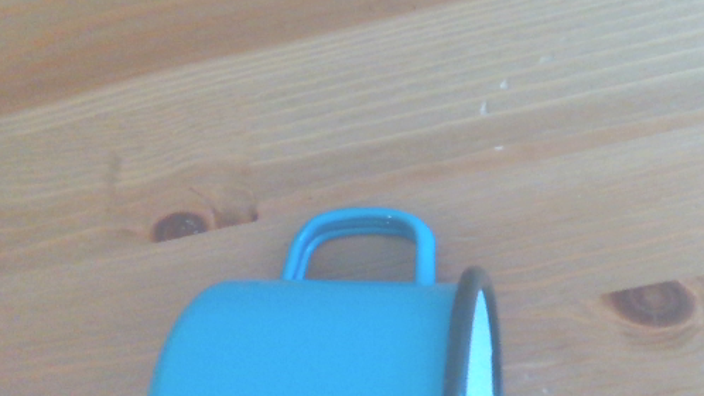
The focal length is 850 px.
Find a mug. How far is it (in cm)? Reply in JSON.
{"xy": [320, 361], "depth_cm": 20.7}
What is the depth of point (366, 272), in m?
0.282
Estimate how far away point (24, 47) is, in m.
0.303
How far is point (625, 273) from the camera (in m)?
0.274
